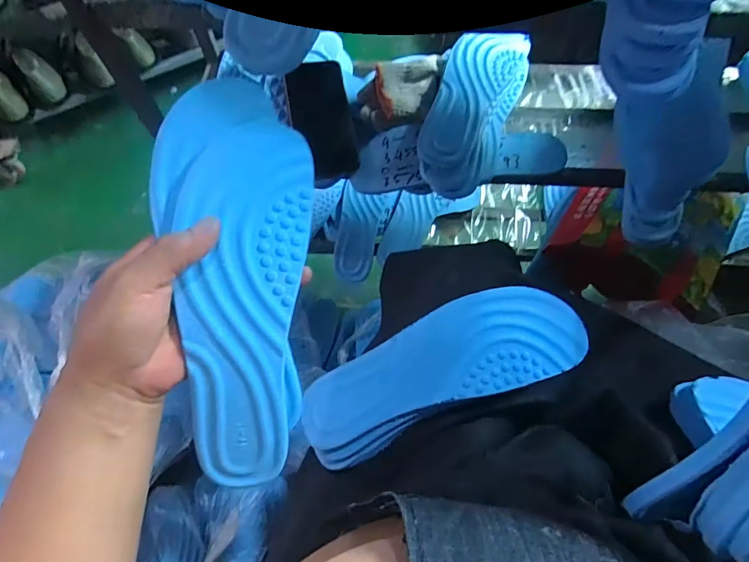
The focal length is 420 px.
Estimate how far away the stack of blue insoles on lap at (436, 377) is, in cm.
36.9
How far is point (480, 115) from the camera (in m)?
0.49
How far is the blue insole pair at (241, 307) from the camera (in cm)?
28.5
